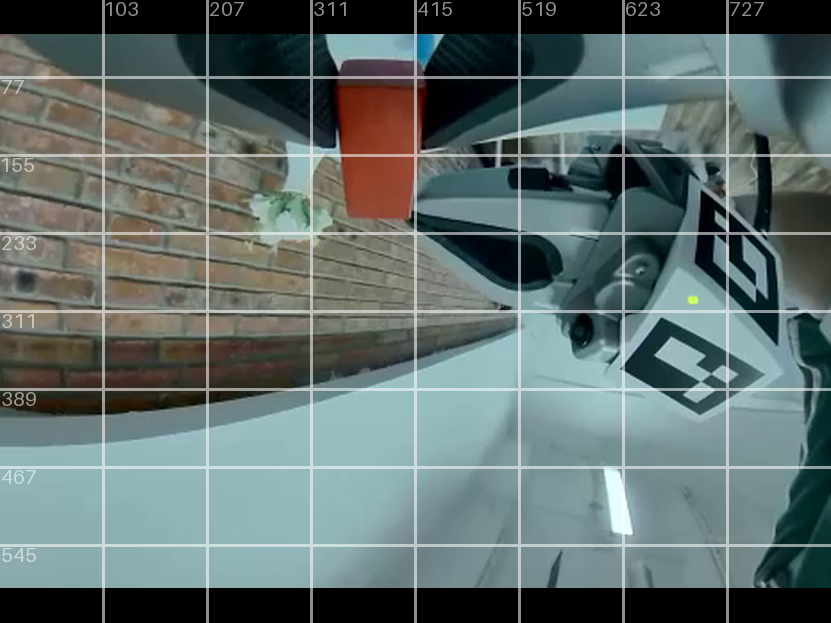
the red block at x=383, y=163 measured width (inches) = 1.2
